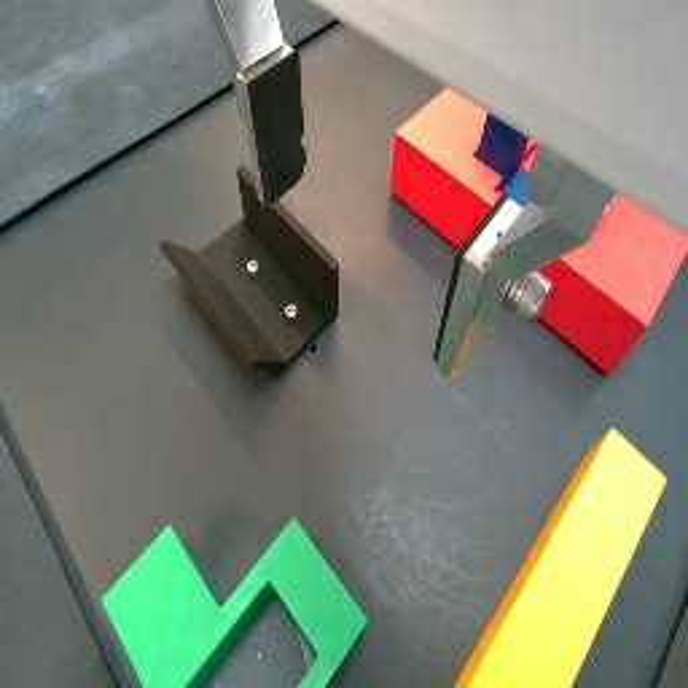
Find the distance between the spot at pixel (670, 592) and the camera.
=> 26.5 cm.
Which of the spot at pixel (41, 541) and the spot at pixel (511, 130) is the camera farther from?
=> The spot at pixel (511, 130).
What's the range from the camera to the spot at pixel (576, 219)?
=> 8.9 cm.
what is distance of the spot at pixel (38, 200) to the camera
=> 40.0 cm.
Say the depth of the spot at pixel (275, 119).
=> 16.4 cm.
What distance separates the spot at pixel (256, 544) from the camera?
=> 27.4 cm.
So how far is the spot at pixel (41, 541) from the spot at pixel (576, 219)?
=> 31.3 cm.
